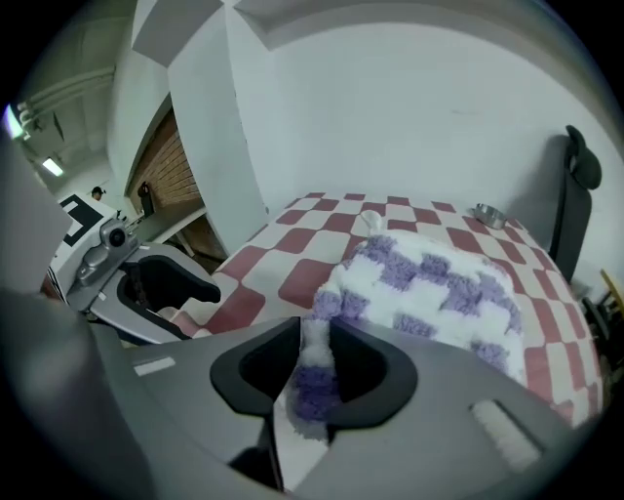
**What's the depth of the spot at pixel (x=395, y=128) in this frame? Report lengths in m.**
0.335m

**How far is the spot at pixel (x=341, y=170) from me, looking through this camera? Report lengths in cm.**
48.0cm

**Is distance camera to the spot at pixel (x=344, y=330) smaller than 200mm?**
yes

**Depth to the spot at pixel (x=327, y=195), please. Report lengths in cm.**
48.5cm

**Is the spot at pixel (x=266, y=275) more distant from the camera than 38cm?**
no

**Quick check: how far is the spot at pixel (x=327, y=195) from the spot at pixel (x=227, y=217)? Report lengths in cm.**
45.6cm

